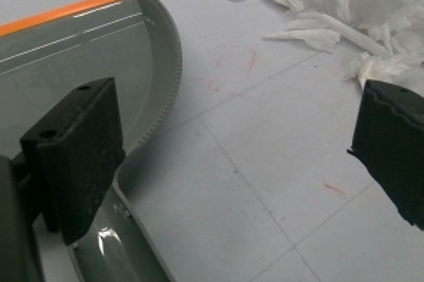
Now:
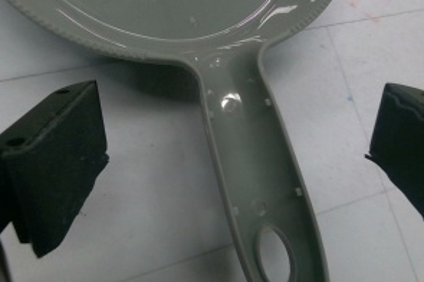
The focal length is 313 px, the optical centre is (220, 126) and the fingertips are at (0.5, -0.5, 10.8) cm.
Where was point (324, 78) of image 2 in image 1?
[207, 161]
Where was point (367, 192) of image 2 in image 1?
[276, 254]
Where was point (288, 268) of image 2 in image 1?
out of view
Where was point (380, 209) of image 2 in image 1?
[294, 267]
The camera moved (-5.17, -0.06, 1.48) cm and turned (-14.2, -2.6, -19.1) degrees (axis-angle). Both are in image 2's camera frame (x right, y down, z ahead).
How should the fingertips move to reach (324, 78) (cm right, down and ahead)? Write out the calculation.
Match in image 1: (207, 161)
Lens distortion: small
Without the rotation = (207, 161) rotated by (14.2, 2.6, 19.1) degrees = (223, 81)
Parallax in x = 223 - 324 = -101 px
Pixels from centre = 223 - 220 = 3 px
Depth = (focal length * move right - pixels from centre * move ahead) / parallax = (313 * (-5.17) - 3 * 1.48) / (-101) = (-1618.21 - 4.44) / (-101) = -1622.65 / (-101) = 16.1 cm
Right of the camera = (x - centre x) * depth / focal length = (324 - 220) * 16.1 / 313 = 5.3 cm
Down from the camera = (y - centre y) * depth / focal length = (78 - 126) * 16.1 / 313 = -2.5 cm
From the fingertips = (right, down, depth) - fingertips = (5.3, -2.5, 16.1) - (0.5, -0.5, 10.8) = (4.8, -2.0, 5.3) cm
Between the fingers? no
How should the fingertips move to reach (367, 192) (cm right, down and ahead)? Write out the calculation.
Match in image 1: (276, 254)
Lens distortion: small
Without the rotation = (276, 254) rotated by (14.2, 2.6, 19.1) degrees = (256, 184)
Parallax in x = 256 - 367 = -111 px
Pixels from centre = 256 - 220 = 36 px
Depth = (focal length * move right - pixels from centre * move ahead) / parallax = (313 * (-5.17) - 36 * 1.48) / (-111) = (-1618.21 - 53.28) / (-111) = -1671.49 / (-111) = 15.1 cm
Right of the camera = (x - centre x) * depth / focal length = (367 - 220) * 15.1 / 313 = 7.1 cm
Down from the camera = (y - centre y) * depth / focal length = (192 - 126) * 15.1 / 313 = 3.2 cm
From the fingertips = (right, down, depth) - fingertips = (7.1, 3.2, 15.1) - (0.5, -0.5, 10.8) = (6.6, 3.7, 4.3) cm
Between the fingers? no
